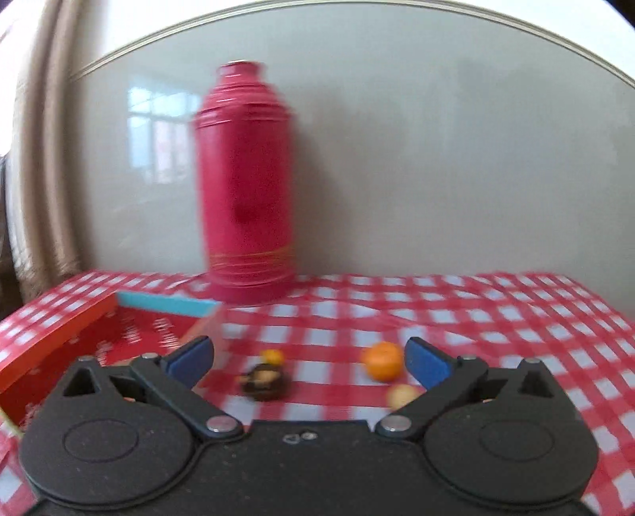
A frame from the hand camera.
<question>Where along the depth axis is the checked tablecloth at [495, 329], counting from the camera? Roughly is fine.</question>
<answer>0.32 m</answer>
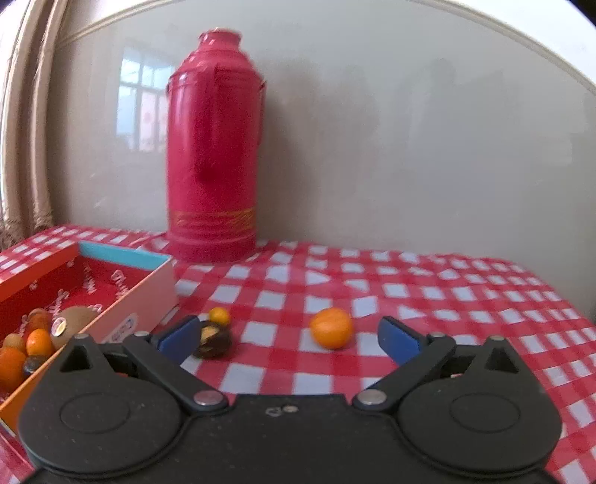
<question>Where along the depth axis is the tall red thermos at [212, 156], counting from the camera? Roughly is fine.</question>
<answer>0.34 m</answer>
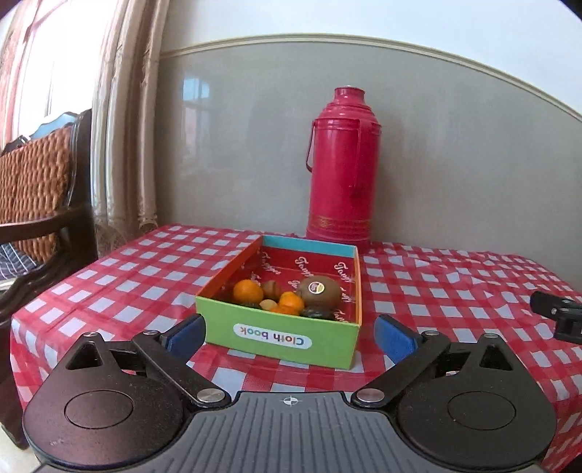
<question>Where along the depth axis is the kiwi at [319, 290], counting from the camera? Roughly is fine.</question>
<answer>0.33 m</answer>
